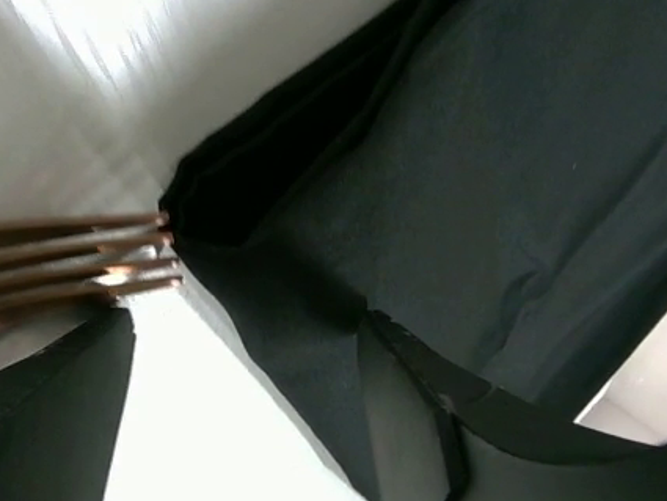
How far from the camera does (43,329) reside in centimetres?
13.4

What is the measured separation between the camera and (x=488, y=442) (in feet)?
0.239

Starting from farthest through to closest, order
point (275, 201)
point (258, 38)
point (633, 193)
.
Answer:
point (633, 193) → point (275, 201) → point (258, 38)

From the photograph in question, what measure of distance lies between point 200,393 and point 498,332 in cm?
16.7

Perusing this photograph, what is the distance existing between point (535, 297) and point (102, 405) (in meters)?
0.243

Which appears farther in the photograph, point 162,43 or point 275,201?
point 275,201

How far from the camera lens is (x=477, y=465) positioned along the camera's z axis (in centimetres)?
7.5

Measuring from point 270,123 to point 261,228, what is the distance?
0.027m

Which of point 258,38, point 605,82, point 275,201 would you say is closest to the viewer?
point 258,38

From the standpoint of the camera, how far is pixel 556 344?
1.307 feet

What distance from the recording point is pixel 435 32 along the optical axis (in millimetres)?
162

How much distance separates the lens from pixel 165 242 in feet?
0.463

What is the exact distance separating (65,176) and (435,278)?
14.5 centimetres

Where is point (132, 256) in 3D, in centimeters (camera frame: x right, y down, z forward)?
(-4.6, 0.1, 13.8)

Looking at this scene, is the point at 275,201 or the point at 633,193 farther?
the point at 633,193

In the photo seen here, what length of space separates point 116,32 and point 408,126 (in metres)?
0.086

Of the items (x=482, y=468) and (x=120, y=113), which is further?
(x=120, y=113)

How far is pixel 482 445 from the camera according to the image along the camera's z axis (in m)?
0.073

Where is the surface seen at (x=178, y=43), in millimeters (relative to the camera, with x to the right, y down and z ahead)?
(-31, -42, 121)

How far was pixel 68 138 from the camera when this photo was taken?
4.53 inches

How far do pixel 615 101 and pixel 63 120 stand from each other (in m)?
0.229

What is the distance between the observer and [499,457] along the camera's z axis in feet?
0.223

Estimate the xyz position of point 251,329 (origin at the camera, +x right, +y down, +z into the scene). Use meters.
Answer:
(-0.023, 0.022, 0.173)
